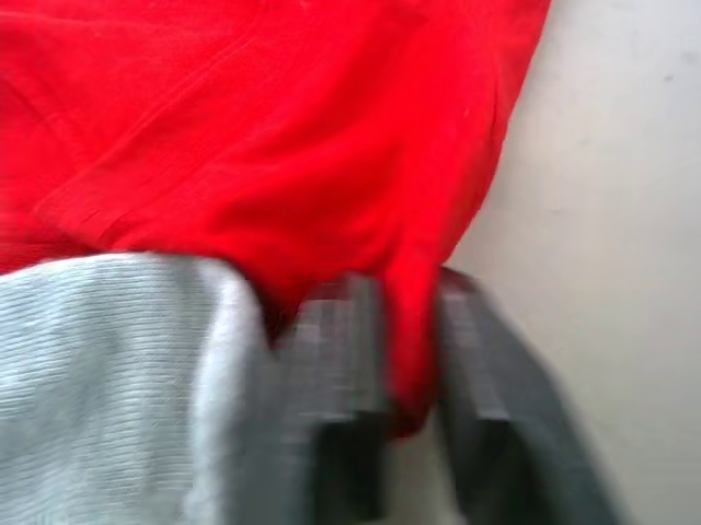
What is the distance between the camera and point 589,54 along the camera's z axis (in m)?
0.135

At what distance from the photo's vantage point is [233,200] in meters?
0.091

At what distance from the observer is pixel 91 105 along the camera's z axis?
11.4 centimetres

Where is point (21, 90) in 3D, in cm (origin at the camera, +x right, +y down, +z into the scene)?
(-8.9, -4.6, 11.5)

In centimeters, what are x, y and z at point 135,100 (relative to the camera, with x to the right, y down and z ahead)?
(-5.6, -4.2, 11.2)

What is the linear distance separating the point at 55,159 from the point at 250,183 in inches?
2.16

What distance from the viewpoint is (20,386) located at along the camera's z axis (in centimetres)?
6.7

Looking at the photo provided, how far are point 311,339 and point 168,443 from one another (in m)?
0.031

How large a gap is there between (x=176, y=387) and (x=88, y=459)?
0.058ft

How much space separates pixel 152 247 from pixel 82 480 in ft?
0.136

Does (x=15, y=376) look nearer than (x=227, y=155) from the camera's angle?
Yes

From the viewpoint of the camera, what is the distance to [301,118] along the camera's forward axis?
0.104 metres

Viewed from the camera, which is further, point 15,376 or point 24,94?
point 24,94

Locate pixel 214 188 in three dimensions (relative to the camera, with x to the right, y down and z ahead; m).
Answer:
(-0.030, -0.015, 0.094)

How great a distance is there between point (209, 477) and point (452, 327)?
43mm

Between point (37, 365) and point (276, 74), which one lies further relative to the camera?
point (276, 74)

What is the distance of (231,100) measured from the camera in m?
0.110

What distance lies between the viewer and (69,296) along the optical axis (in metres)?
0.073

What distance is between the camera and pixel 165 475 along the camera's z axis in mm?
68

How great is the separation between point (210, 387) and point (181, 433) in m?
0.010

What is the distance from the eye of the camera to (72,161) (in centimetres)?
10.7
